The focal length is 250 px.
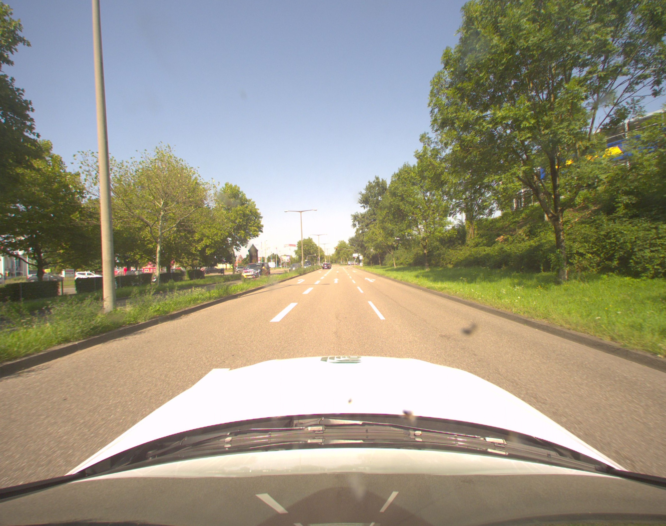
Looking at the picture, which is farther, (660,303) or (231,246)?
(231,246)

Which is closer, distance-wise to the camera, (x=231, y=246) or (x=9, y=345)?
(x=9, y=345)

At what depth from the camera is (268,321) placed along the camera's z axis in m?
6.58

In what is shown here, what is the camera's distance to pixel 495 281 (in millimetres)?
11761

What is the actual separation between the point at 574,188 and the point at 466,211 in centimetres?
364

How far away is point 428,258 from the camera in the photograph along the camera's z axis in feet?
99.1

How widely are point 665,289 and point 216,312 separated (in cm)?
1334

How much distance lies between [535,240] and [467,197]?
11.3 m

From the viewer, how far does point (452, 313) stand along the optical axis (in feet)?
23.2

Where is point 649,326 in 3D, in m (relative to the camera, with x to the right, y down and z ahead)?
(5.11, 1.04, 4.08)

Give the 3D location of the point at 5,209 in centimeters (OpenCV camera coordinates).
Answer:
(-2199, -338, 1651)

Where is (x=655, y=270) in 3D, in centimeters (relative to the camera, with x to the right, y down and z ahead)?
(1060, 28, 830)

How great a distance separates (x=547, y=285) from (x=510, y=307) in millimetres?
3926

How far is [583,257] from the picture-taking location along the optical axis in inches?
446

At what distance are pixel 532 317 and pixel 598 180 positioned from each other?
430cm

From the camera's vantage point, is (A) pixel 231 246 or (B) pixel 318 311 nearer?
(B) pixel 318 311

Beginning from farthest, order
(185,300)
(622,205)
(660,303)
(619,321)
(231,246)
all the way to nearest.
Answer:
(231,246) → (622,205) → (185,300) → (660,303) → (619,321)

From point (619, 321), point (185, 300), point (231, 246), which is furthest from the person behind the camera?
point (231, 246)

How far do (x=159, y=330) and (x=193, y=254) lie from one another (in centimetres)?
3832

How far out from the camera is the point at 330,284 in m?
17.9

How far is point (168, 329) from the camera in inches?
241

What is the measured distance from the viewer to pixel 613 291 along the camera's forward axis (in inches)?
293

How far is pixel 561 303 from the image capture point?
19.7ft
